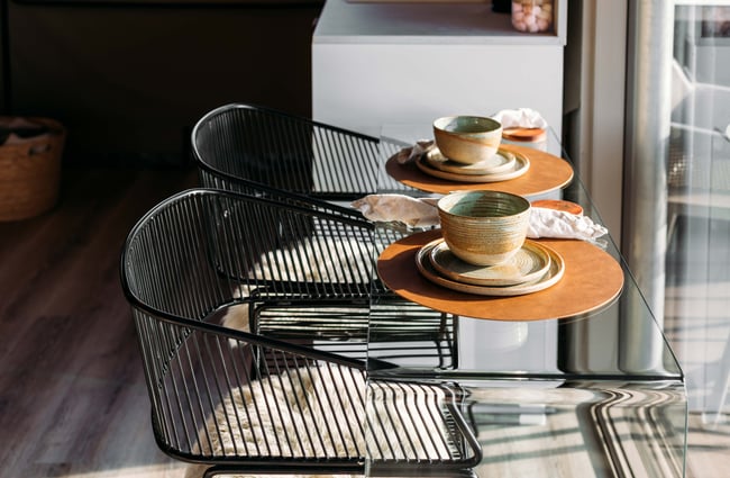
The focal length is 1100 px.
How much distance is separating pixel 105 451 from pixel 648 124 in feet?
4.92

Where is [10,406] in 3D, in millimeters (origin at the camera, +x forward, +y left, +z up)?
(2725, 880, -416)

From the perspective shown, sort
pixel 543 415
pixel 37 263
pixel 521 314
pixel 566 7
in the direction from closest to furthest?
pixel 521 314 → pixel 543 415 → pixel 566 7 → pixel 37 263

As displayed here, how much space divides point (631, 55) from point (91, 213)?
2263mm

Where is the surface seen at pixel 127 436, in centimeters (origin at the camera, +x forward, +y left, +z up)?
(257, 56, -46)

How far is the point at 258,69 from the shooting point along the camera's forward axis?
15.0 feet

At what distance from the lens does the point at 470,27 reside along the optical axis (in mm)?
2863

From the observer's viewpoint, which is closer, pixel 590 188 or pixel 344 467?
pixel 344 467

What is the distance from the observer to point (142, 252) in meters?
1.75

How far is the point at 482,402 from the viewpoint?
1401mm

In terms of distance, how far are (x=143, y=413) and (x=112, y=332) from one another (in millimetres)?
540

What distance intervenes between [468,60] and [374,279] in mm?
1234

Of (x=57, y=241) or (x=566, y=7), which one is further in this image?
(x=57, y=241)

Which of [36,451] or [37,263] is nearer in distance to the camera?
[36,451]

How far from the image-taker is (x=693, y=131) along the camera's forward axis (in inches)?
93.0

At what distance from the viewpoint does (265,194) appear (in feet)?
7.77

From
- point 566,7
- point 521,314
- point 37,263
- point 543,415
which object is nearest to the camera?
point 521,314

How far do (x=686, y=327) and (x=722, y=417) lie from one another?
0.27 m

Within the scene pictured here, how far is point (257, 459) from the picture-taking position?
1614 millimetres

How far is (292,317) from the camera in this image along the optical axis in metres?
2.13

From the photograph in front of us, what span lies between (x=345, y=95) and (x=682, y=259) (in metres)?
0.91

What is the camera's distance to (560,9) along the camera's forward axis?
266 cm

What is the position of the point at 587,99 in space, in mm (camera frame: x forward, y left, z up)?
(2791, -567, 354)
